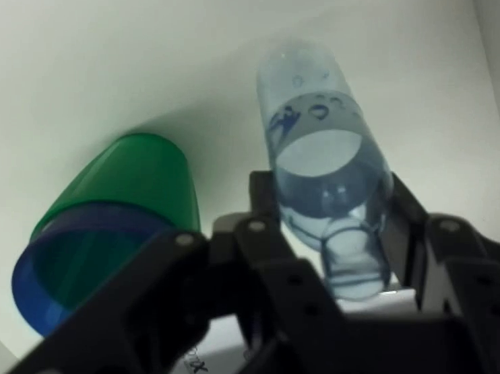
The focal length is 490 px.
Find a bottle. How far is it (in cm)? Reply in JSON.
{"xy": [327, 161], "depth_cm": 14.8}
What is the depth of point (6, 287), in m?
0.351
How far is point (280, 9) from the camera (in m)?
0.243
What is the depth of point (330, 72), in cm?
19.2
